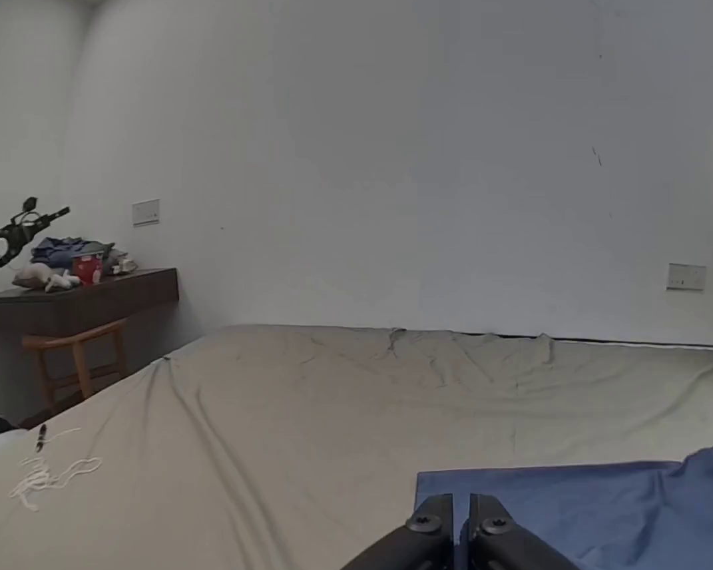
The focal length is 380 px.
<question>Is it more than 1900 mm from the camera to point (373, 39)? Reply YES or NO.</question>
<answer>NO.</answer>
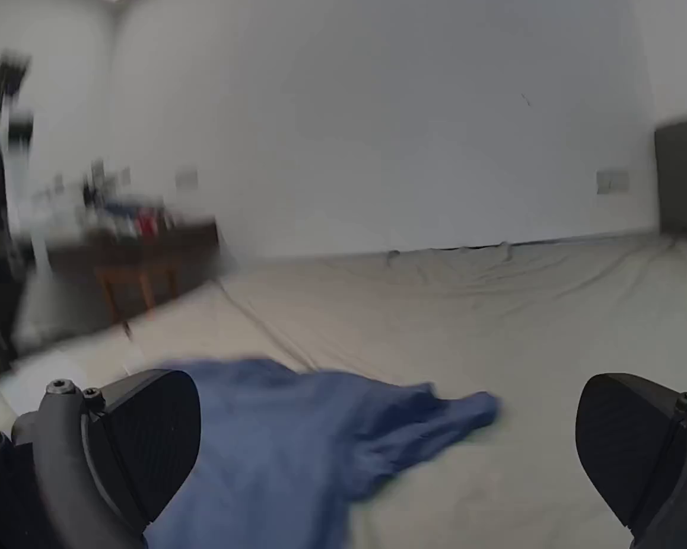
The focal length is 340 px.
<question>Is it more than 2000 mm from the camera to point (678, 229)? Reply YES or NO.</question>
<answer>NO.</answer>
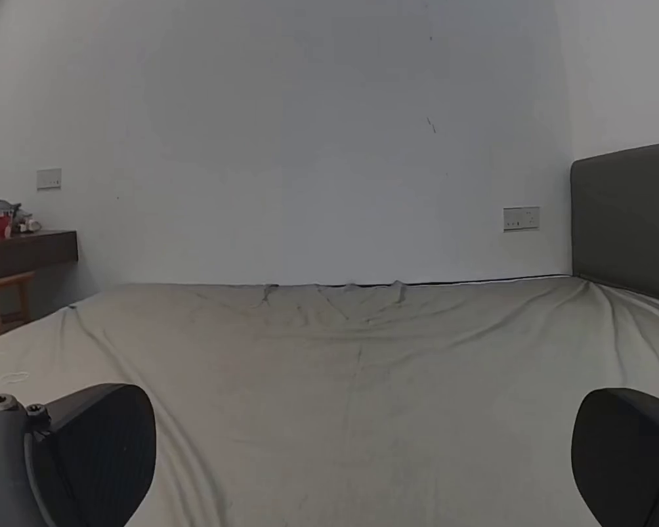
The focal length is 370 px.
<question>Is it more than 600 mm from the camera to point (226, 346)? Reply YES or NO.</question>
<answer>YES.</answer>
